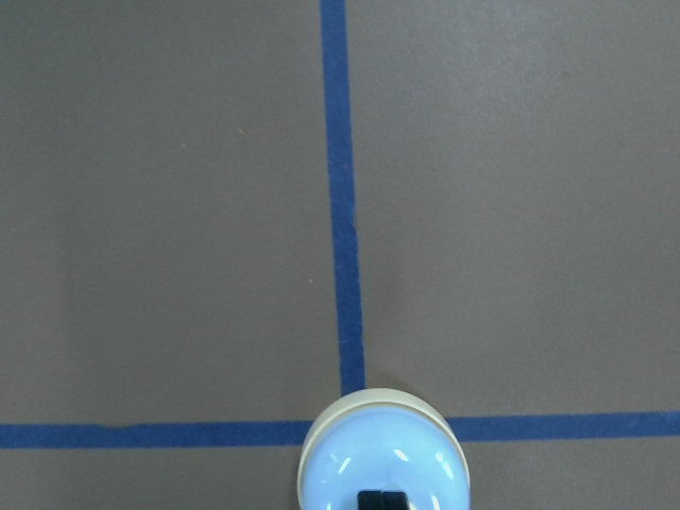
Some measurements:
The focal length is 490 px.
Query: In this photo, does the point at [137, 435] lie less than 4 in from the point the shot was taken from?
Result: No
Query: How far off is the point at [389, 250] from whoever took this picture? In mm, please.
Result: The point at [389, 250] is at a depth of 197 mm.
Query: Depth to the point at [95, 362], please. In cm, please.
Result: From where the picture was taken, the point at [95, 362] is about 19.8 cm away.
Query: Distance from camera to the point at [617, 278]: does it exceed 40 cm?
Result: No
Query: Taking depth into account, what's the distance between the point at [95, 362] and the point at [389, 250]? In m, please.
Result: The distance from the point at [95, 362] to the point at [389, 250] is 0.127 m.
